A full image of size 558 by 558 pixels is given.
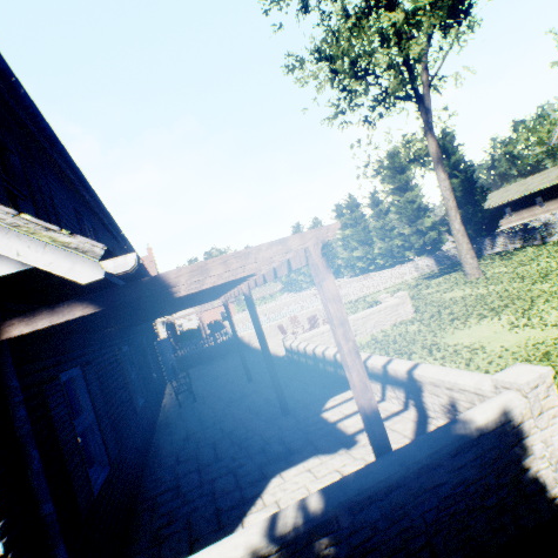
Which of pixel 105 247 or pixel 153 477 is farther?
pixel 153 477

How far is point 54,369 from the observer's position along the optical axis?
4835 millimetres

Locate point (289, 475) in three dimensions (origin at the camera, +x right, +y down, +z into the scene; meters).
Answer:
(0.17, 2.95, 5.81)

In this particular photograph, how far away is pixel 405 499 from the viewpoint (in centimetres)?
356

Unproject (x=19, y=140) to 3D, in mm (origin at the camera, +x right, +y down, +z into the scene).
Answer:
(-4347, -2333, 6319)

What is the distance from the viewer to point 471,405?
4.94m

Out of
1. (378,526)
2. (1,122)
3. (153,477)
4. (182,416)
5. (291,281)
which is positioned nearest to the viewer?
(378,526)

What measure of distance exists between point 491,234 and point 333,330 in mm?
35490

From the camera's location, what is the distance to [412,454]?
366 centimetres

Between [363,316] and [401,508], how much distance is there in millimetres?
11181

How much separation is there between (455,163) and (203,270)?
3754 cm

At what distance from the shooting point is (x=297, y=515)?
3.35 m

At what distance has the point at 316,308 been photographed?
2456cm

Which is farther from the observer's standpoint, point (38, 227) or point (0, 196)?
point (0, 196)

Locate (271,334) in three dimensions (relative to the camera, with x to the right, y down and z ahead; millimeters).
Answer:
(-421, 3413, 23722)

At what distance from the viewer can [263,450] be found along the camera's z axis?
704 cm

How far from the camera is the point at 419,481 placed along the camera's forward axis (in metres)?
3.61

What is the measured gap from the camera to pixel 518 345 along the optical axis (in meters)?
8.74

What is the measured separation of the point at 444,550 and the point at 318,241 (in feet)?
10.3

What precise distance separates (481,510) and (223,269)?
3445 millimetres

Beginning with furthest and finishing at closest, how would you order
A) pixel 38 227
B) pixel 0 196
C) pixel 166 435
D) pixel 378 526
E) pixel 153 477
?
1. pixel 166 435
2. pixel 153 477
3. pixel 0 196
4. pixel 378 526
5. pixel 38 227

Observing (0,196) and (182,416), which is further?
(182,416)

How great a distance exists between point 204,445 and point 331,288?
19.9 feet
